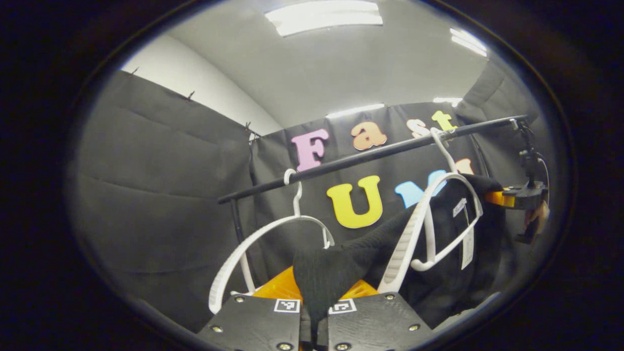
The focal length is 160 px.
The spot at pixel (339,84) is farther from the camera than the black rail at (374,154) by 1.80 m.
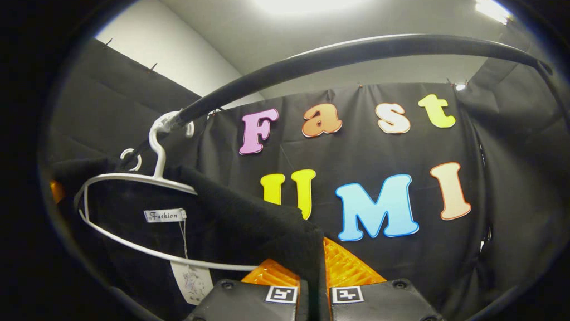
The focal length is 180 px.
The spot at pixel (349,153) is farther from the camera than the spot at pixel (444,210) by 0.35 m.
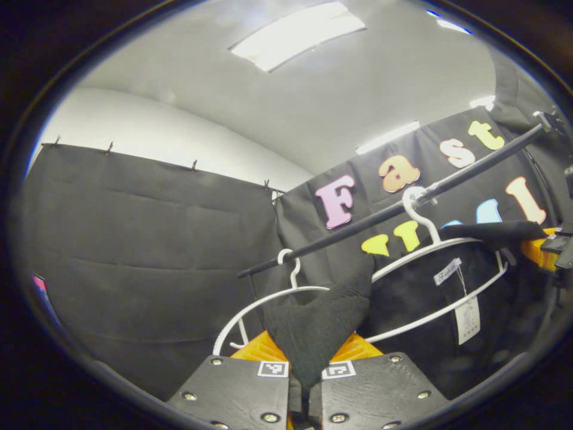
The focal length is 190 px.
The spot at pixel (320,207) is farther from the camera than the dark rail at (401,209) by 0.97 m.
